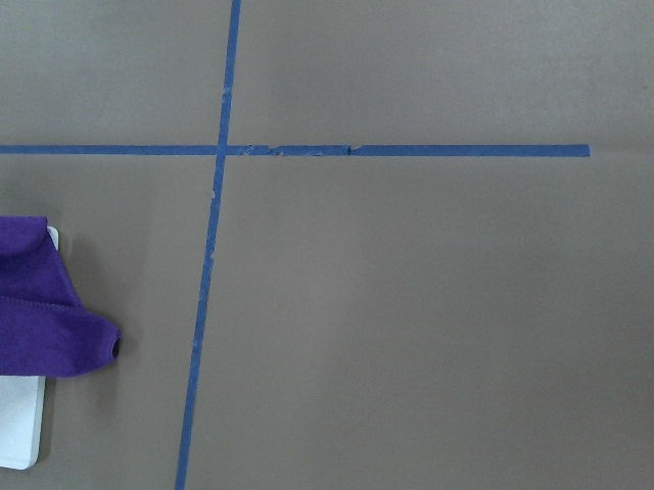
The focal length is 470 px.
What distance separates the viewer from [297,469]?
0.402 meters

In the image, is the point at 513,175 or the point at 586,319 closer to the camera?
the point at 586,319

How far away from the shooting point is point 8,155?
53.1 cm

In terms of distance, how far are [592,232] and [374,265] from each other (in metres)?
0.173

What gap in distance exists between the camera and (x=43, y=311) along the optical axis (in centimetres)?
44.1

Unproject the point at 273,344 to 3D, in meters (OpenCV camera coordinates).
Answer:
(-0.049, 0.090, 0.422)

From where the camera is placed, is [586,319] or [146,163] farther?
[146,163]

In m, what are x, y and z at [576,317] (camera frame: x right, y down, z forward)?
(0.191, 0.057, 0.363)

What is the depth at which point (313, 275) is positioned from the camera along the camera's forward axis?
0.421 meters

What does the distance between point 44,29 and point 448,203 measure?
1.640 ft

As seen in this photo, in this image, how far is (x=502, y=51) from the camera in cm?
40.4

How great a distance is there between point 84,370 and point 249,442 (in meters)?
0.173

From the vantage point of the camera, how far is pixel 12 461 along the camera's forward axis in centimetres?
47.1

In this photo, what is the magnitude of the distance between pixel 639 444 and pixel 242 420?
312mm

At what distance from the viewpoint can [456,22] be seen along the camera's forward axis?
1.369ft

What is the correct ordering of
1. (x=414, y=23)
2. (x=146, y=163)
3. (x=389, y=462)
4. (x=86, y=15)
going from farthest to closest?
(x=86, y=15) > (x=146, y=163) > (x=414, y=23) > (x=389, y=462)

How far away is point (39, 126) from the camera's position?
52.5 cm

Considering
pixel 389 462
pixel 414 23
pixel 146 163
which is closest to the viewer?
pixel 389 462

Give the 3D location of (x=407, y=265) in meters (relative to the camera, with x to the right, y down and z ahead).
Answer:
(0.067, 0.019, 0.401)

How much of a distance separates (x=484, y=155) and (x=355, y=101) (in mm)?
126

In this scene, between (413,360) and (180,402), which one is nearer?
(413,360)

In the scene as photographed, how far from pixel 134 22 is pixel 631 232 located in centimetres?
51.9

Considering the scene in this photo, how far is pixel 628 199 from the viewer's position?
14.32 inches
